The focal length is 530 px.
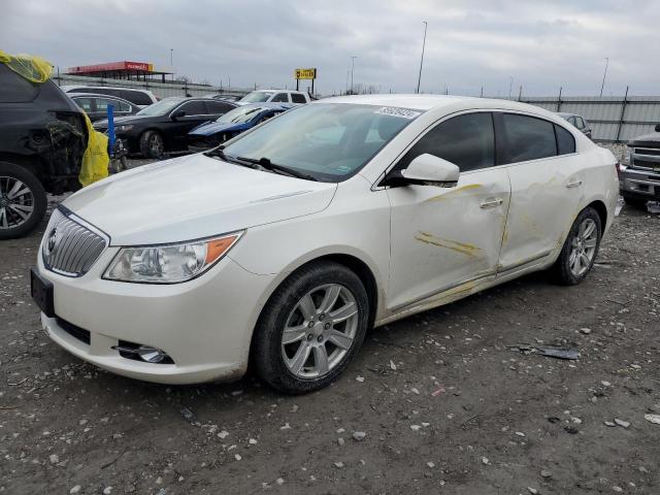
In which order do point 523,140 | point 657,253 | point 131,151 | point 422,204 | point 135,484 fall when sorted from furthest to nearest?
point 131,151 → point 657,253 → point 523,140 → point 422,204 → point 135,484

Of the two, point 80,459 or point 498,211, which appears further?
point 498,211

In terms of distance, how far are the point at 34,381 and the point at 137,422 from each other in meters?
0.77

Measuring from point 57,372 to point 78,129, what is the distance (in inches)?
141

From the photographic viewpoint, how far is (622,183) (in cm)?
895

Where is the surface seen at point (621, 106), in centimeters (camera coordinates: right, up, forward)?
(1471, 711, 2661)

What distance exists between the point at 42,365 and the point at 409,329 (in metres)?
2.42

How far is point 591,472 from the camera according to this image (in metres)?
2.46

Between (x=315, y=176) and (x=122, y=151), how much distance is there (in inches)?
246

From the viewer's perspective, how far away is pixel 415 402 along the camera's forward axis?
9.71 ft

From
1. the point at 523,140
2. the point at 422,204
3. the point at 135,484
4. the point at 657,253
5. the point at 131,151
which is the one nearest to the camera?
the point at 135,484

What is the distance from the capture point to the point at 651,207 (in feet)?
29.6

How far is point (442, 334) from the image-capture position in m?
3.82

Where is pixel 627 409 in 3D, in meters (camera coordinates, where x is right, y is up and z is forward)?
(1.69, -0.92, 3.00)

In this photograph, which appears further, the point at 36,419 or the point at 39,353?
the point at 39,353

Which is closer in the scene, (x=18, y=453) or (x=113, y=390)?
(x=18, y=453)

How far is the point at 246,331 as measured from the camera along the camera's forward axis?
2.59 m

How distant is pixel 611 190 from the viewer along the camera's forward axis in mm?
4953

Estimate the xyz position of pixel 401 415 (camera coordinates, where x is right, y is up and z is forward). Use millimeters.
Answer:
(386, -903, 2840)

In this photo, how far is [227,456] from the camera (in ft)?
8.04

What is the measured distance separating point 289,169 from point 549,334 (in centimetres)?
231

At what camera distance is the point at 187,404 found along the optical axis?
2.82 m

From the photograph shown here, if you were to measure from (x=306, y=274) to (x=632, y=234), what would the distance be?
6410mm
